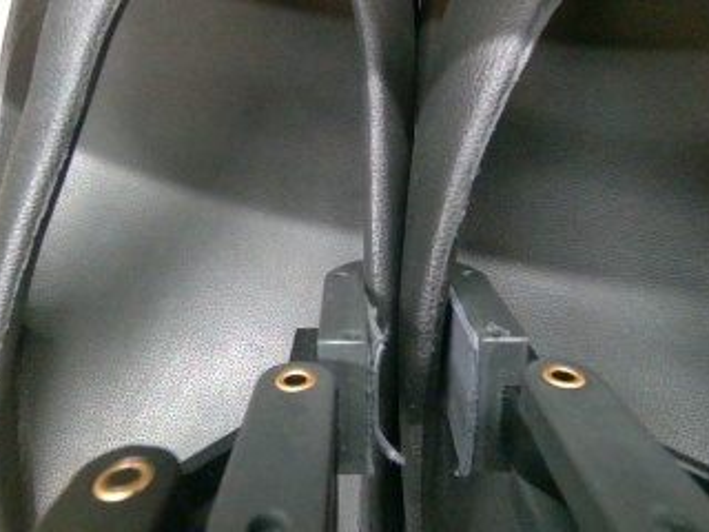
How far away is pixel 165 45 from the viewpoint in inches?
5.92

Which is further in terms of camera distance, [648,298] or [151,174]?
[151,174]

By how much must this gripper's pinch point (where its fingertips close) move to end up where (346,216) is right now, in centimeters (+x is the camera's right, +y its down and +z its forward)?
(-1.3, -2.1, 2.6)

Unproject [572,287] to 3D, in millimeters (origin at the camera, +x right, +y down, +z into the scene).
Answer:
(56, 5, 123)

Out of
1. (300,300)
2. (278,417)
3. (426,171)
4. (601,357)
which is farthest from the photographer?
(300,300)

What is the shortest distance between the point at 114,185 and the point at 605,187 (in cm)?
14.4

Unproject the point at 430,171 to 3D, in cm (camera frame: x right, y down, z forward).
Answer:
(1.3, -1.6, 8.3)

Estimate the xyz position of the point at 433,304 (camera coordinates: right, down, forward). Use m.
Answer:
(0.014, 0.007, 0.083)

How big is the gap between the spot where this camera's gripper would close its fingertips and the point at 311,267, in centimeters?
3.4

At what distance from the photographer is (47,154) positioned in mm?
83

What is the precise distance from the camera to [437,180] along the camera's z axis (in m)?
0.080

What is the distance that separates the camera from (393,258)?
90 millimetres

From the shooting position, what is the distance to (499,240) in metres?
0.126

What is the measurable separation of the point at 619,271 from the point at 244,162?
0.111 metres

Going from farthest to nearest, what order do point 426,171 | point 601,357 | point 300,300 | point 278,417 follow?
point 300,300
point 601,357
point 426,171
point 278,417

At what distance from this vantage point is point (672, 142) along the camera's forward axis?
0.423ft

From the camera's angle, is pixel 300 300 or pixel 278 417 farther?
pixel 300 300

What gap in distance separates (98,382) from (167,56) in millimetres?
99

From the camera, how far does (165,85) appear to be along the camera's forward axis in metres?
0.151

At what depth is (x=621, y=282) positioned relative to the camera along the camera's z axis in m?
0.123

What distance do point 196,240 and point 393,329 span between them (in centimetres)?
8.2

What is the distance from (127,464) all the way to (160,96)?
0.412ft

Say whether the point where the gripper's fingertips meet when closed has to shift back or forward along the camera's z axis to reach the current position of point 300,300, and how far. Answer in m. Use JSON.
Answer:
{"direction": "forward", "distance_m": 0.022}

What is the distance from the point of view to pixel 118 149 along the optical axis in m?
0.151

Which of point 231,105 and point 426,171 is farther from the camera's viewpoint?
point 231,105

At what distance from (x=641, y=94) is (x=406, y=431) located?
11.2 centimetres

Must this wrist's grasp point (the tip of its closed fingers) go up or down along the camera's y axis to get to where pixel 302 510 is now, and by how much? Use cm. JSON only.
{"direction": "down", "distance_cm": 1.9}
